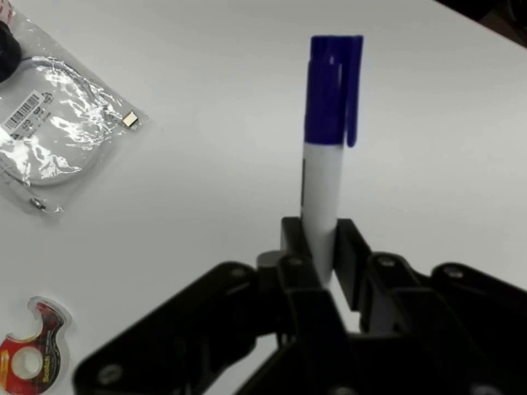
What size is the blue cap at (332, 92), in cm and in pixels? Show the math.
Actual span ≈ 3.6 cm
Endpoints: (329, 144), (336, 36)
Span in the image = √((336 − 329)² + (144 − 36)²) = 108 px
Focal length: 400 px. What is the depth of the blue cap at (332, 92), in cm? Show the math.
Depth = focal length × actual span ÷ span in the image = 400 × 3.6 ÷ 108 = 13.3 cm
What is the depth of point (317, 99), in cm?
14.2
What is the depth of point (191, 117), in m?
0.415
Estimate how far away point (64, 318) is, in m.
0.396
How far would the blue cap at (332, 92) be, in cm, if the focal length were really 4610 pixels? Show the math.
Depth = focal length × actual span ÷ span in the image = 4610 × 3.6 ÷ 108 = 153.7 cm
